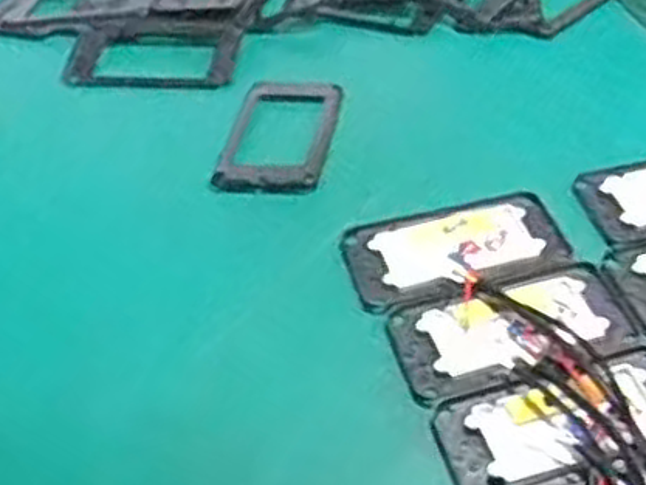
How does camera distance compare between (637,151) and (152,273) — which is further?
(637,151)

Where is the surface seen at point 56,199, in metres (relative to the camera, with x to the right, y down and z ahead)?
(-0.213, -0.035, 0.860)

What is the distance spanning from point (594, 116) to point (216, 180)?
0.335 m

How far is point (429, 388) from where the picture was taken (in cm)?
65.4

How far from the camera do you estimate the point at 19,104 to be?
96.8 cm

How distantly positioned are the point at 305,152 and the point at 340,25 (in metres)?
0.214

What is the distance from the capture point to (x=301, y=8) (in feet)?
3.480

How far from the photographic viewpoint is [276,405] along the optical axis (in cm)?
67.4

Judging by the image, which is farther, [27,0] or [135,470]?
[27,0]

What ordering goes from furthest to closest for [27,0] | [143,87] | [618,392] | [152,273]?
[27,0], [143,87], [152,273], [618,392]

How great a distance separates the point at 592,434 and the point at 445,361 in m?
0.113

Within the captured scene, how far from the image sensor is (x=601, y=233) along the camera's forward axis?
0.752 metres

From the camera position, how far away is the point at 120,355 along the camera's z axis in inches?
28.16

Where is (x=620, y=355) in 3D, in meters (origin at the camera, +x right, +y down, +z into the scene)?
(0.195, 0.075, 0.655)

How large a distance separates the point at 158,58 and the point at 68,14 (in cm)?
13.9

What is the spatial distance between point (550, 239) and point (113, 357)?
322 mm

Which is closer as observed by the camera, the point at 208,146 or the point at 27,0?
the point at 208,146

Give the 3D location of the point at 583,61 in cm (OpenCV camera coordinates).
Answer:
(23.9, -16.7, 92.1)

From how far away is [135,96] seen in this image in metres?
0.962

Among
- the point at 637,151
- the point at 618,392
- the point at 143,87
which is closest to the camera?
the point at 618,392

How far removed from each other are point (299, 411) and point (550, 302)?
0.186 m

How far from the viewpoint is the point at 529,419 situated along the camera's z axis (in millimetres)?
623

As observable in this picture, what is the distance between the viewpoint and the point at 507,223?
0.763m
